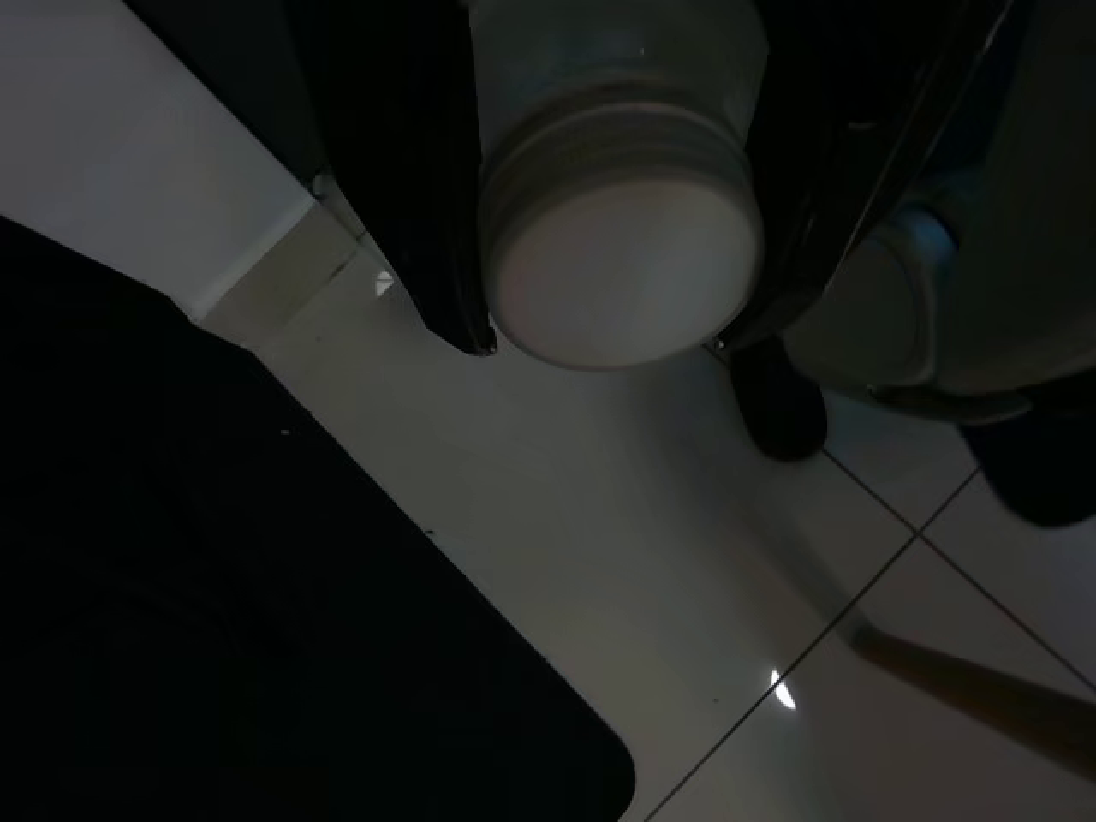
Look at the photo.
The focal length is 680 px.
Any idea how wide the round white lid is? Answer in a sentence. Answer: To grasp the round white lid, the gripper must open about 3.0 cm.
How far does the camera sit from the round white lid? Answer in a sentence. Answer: The round white lid lies at roughly 7.2 cm from the camera.
